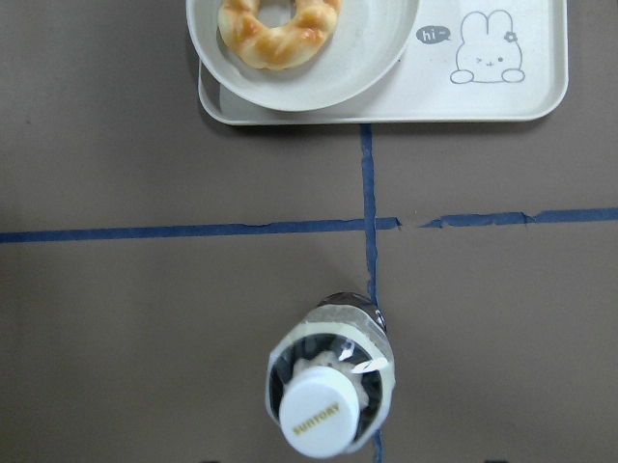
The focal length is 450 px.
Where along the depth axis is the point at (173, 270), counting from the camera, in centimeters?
The distance between the lens and the point at (173, 270) is 40.1 cm.
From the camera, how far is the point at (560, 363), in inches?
The camera is separated from the point at (560, 363) by 14.0 in.
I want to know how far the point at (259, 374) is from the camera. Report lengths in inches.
The point at (259, 374) has a depth from the camera of 15.2 in.
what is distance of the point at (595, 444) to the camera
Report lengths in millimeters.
From the lens, the point at (595, 444) is about 349 mm away.
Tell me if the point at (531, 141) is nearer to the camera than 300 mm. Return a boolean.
false
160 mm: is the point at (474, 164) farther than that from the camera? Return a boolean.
true
